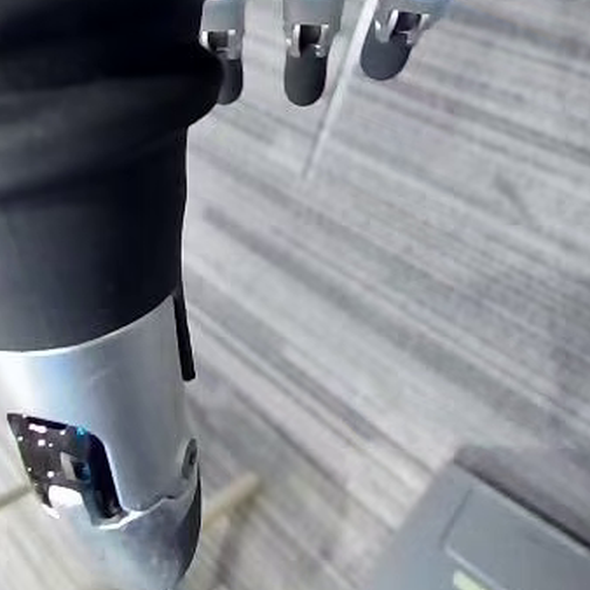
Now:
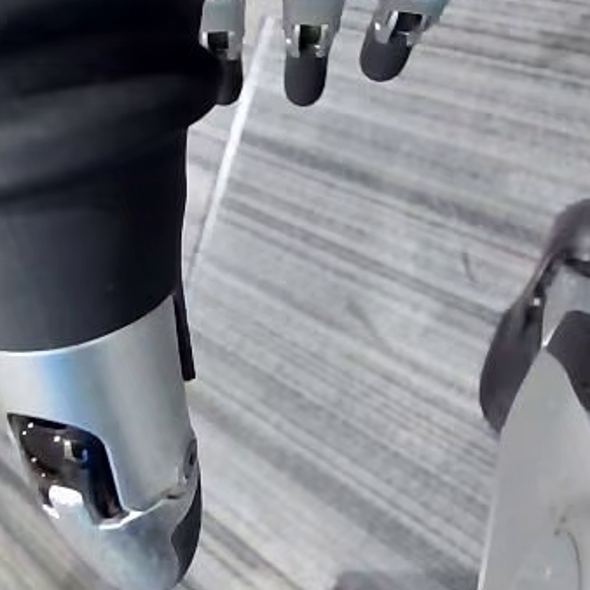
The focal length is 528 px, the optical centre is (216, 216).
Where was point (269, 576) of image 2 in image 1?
[383, 446]
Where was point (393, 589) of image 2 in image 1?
[518, 463]
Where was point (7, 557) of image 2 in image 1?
hidden
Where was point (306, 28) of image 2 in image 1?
on the gripper
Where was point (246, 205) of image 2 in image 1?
hidden
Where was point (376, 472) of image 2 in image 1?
[510, 352]
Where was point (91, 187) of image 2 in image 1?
on the gripper
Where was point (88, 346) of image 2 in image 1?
on the gripper
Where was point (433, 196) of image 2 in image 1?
out of view
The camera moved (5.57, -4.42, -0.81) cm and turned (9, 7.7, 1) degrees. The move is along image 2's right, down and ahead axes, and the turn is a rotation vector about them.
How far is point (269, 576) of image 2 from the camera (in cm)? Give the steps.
In image 1: (383, 446)
Lens distortion: small
Corrected for the turn = (383, 446) rotated by (-9, -7.7, -1) degrees = (323, 540)
Disparity in x = 323 - 269 = 54 px
Pixels from centre = 323 - 216 = 107 px
Depth = (focal length * move right - pixels from centre * move ahead) / disparity = (528 * 5.57 - 107 * (-0.81)) / 54 = (2940.96 - (-86.67)) / 54 = 3027.63 / 54 = 56.1 cm
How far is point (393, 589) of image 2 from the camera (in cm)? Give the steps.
In image 1: (518, 463)
Lens distortion: small
Corrected for the turn = (518, 463) rotated by (-9, -7.7, -1) degrees = (456, 546)
Disparity in x = 456 - 393 = 63 px
Pixels from centre = 456 - 216 = 240 px
Depth = (focal length * move right - pixels from centre * move ahead) / disparity = (528 * 5.57 - 240 * (-0.81)) / 63 = (2940.96 - (-194.4)) / 63 = 3135.36 / 63 = 49.8 cm
